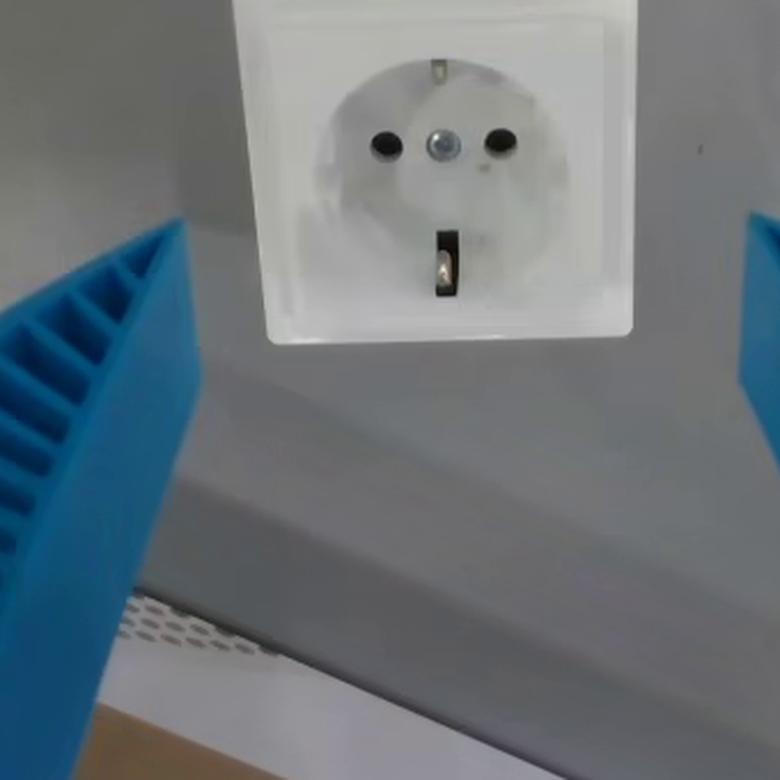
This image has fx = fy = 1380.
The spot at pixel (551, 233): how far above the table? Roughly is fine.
5 cm
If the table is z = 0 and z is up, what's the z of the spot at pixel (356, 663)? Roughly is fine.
0 cm
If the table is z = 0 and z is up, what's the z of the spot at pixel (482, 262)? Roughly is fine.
4 cm
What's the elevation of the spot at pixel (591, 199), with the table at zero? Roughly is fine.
5 cm
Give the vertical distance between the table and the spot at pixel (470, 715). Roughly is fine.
0 cm
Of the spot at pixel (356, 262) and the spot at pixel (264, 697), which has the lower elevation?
The spot at pixel (264, 697)
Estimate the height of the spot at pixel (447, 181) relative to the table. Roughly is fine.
3 cm
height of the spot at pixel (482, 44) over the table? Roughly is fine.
5 cm
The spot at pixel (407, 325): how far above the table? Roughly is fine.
5 cm
